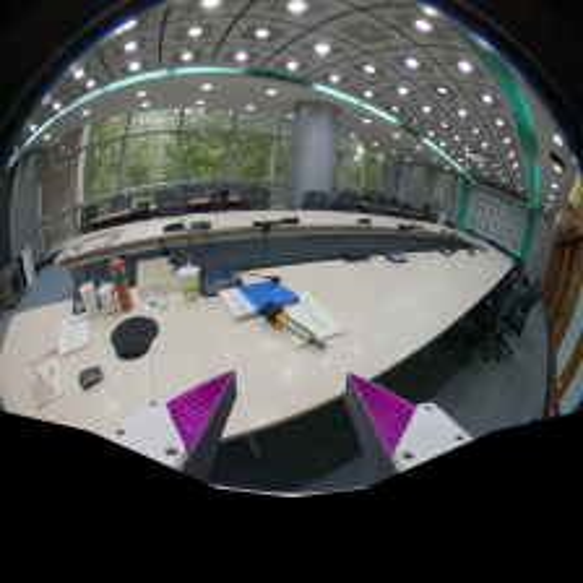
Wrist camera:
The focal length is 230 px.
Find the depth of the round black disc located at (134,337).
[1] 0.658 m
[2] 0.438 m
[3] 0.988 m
[1]
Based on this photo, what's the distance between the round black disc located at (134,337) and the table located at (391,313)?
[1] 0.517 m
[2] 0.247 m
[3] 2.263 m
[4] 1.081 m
[4]
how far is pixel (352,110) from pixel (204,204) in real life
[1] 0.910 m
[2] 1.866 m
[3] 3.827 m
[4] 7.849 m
[3]
